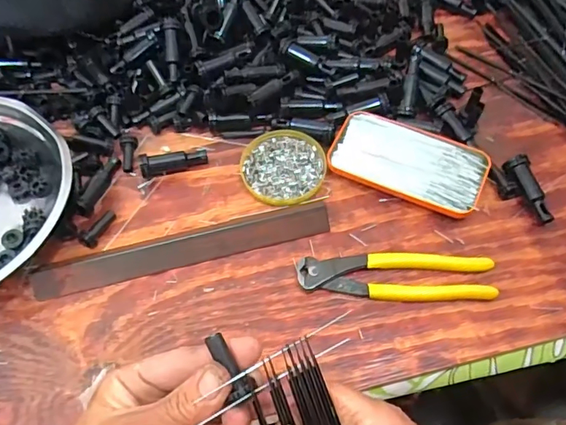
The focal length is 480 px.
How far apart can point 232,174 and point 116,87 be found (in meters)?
0.18

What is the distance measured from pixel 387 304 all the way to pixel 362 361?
0.05 meters

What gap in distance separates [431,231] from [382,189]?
0.195 feet

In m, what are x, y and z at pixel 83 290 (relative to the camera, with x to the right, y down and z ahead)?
(-0.177, 0.069, 0.423)

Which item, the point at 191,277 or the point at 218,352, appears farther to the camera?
the point at 191,277

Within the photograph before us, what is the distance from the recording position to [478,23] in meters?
0.58

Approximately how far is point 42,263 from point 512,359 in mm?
429

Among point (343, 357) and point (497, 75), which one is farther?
point (497, 75)

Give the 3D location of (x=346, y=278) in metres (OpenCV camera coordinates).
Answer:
(0.056, 0.058, 0.416)

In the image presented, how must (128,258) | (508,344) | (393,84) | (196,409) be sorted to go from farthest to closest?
(393,84) > (128,258) > (508,344) > (196,409)

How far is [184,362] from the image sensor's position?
268mm

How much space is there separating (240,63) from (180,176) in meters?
0.14

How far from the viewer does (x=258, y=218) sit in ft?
1.48

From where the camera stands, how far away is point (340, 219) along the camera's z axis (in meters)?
0.46

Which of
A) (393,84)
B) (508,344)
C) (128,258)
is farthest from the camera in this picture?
(393,84)

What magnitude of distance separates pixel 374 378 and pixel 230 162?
9.77 inches

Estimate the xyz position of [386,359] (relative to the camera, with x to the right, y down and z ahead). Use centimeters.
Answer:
(8.3, 11.9, 38.5)

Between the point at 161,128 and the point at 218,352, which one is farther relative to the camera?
the point at 161,128

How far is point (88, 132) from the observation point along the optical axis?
0.51 m

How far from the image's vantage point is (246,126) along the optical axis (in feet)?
1.66

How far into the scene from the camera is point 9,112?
458 mm

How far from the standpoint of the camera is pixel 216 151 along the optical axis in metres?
0.50

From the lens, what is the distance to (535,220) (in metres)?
0.44
